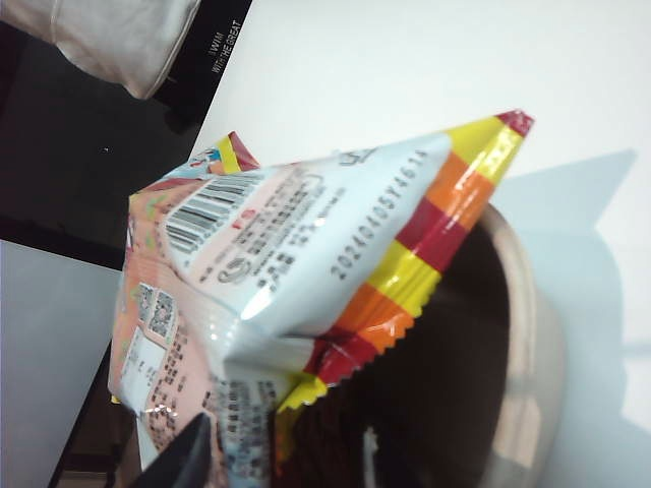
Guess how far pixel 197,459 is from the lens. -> 84 mm
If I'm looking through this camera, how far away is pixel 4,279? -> 934 mm
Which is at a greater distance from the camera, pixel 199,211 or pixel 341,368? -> pixel 199,211
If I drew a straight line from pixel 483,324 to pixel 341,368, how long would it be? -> 83 mm
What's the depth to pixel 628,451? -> 117 mm
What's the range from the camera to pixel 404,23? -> 266 mm
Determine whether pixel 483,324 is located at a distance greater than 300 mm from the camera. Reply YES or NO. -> NO
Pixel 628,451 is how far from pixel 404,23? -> 235 mm
